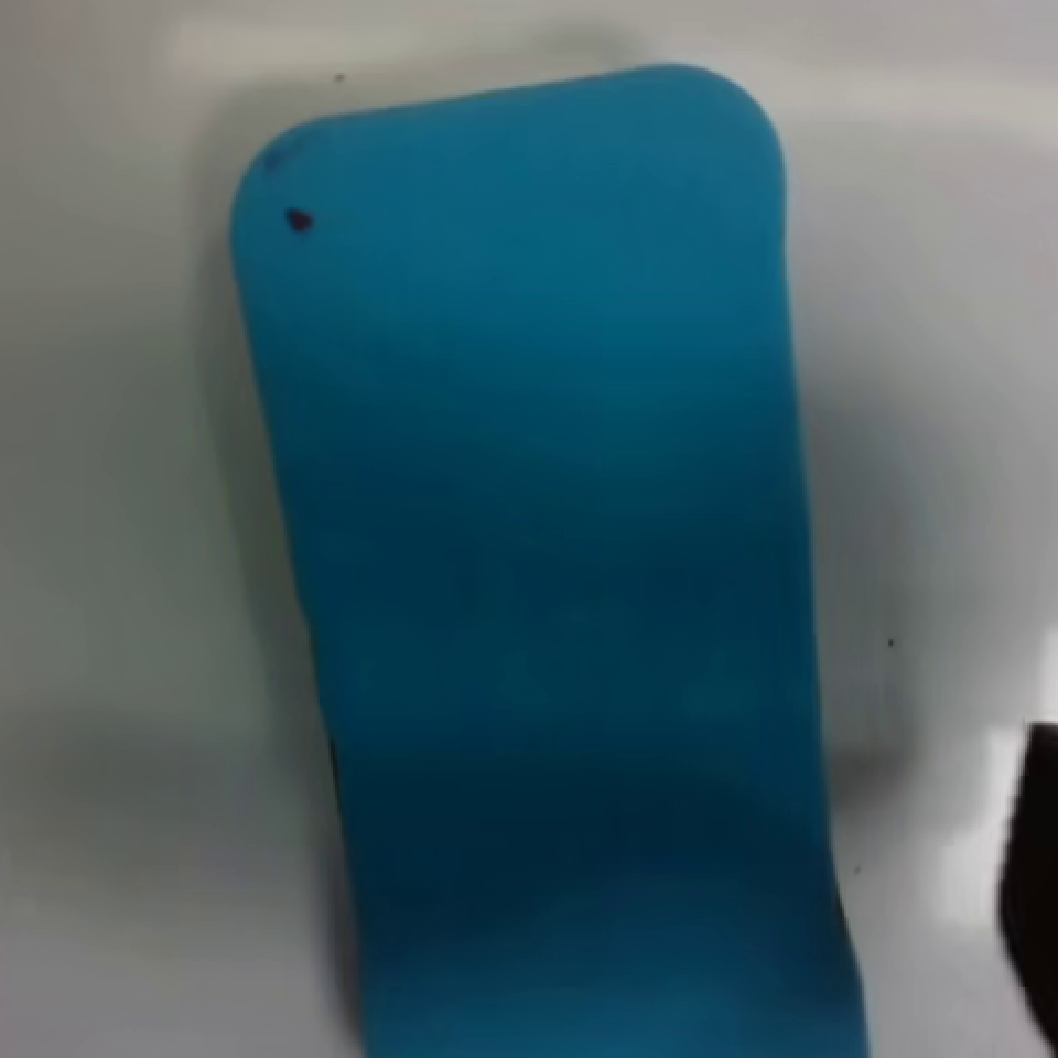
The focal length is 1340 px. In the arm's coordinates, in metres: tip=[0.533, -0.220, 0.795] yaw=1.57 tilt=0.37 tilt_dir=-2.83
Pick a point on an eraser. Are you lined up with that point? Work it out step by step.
Eraser: pixel (527, 574)
Going straight down, the gripper lands at: (505, 805)
Error right in the image: about 0.002 m
Error up in the image: about 0.025 m
Image right, in the arm's axes = (cos(yaw), sin(yaw)) = (cos(1.57), sin(1.57)) = (0.001, 1.000)
Image up, in the arm's axes = (-sin(yaw), cos(yaw)) = (-1.000, 0.001)
Move = error right * image right + error up * image up = 0.002 * (0.001, 1.000) + 0.025 * (-1.000, 0.001) = (-0.025, 0.002) m
Goal = tip + move = (0.533, -0.220) + (-0.025, 0.002) = (0.508, -0.218) m
Length of the move = sqrt((-0.025)^2 + 0.002^2) = 0.025 m
Lined up (within 0.02 m)? 0.025 >= 0.02, so no
